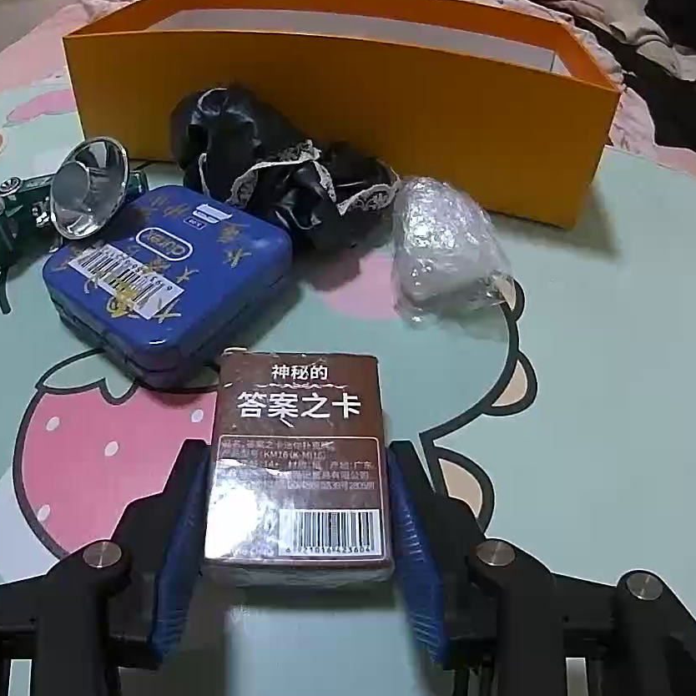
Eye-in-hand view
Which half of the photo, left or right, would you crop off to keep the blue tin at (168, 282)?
Right.

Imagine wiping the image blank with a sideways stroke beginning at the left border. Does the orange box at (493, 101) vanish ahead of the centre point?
No.

